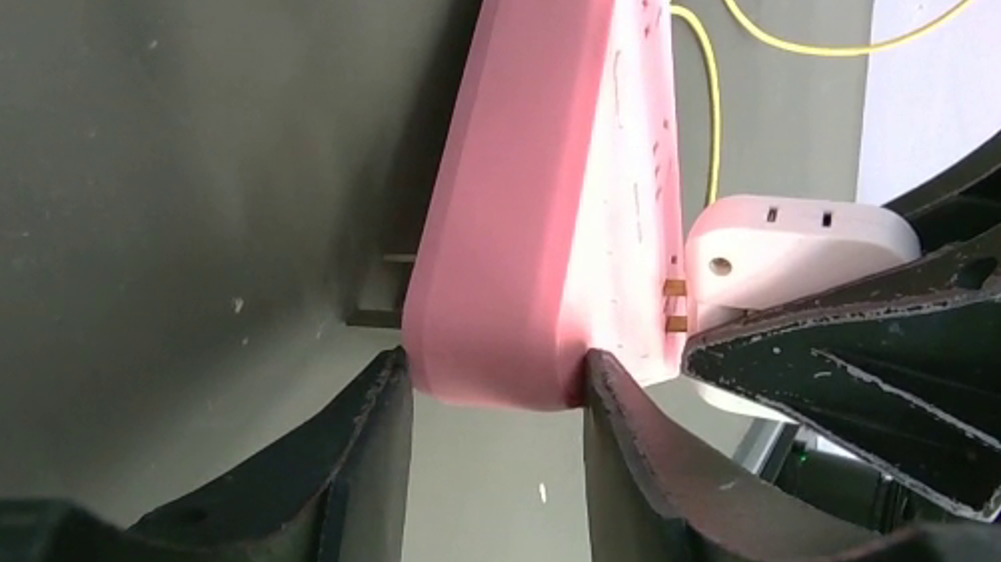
Let's figure out how wide the small white connector at x=756, y=253 is. Tell me briefly. Best guess: 0.026 metres.
Guess how far the small white connector at x=756, y=253 is from the lens. Tell me briefly. Somewhere near 0.195 metres.
Quick question, how long is the small white connector at x=756, y=253? Tell me briefly. close to 0.049 metres
